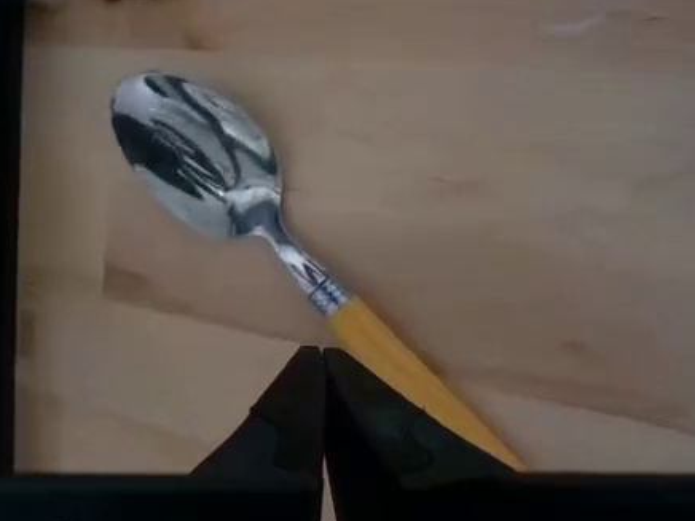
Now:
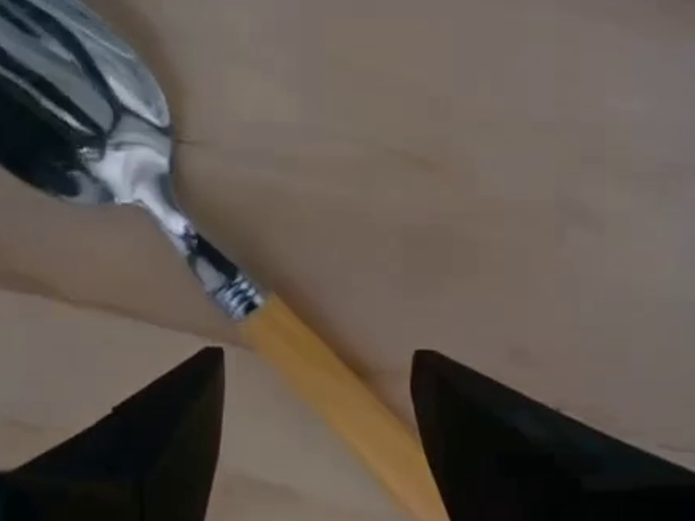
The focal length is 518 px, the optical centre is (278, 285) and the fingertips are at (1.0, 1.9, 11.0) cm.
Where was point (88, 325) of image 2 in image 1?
[215, 338]
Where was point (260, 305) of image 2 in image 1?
[345, 304]
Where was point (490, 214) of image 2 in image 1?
[528, 224]
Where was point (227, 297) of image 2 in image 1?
[319, 297]
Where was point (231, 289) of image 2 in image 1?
[322, 291]
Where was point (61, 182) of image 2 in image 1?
[205, 224]
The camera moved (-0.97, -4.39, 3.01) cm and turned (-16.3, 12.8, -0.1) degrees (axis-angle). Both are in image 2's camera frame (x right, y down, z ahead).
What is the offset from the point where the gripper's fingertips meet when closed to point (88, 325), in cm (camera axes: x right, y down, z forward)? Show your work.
In image 1: (215, 338)
Lens distortion: small
Without the rotation = (215, 338) rotated by (16.3, -12.8, 0.1) degrees = (90, 187)
Shift in y = 187 − 325 = -138 px
Pixels from centre = 187 − 285 = -98 px
Depth = (focal length × move down − pixels from centre × move ahead) ÷ shift = (518 × (-4.39) − (-98) × 3.01) ÷ (-138) = (-2274.02 − (-294.98)) ÷ (-138) = -1979.04 ÷ (-138) = 14.3 cm
Right of the camera = (x − centre x) × depth ÷ focal length = (88 − 278) × 14.3 ÷ 518 = -5.2 cm
Down from the camera = (y − centre y) × depth ÷ focal length = (325 − 285) × 14.3 ÷ 518 = 1.1 cm
Offset = (right, down, depth) − fingertips = (-5.2, 1.1, 14.3) − (1.0, 1.9, 11.0) = (-6.2, -0.8, 3.3) cm
Between the fingers? no
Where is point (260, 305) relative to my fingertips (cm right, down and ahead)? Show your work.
In image 1: (345, 304)
Lens distortion: small
Without the rotation = (345, 304) rotated by (16.3, -12.8, 0.1) degrees = (228, 154)
Shift in y = 154 − 305 = -151 px
Pixels from centre = 154 − 285 = -131 px
Depth = (focal length × move down − pixels from centre × move ahead) ÷ shift = (518 × (-4.39) − (-131) × 3.01) ÷ (-151) = (-2274.02 − (-394.31)) ÷ (-151) = -1879.71 ÷ (-151) = 12.4 cm
Right of the camera = (x − centre x) × depth ÷ focal length = (260 − 278) × 12.4 ÷ 518 = -0.4 cm
Down from the camera = (y − centre y) × depth ÷ focal length = (305 − 285) × 12.4 ÷ 518 = 0.5 cm
Offset = (right, down, depth) − fingertips = (-0.4, 0.5, 12.4) − (1.0, 1.9, 11.0) = (-1.4, -1.4, 1.4) cm
Between the fingers? no
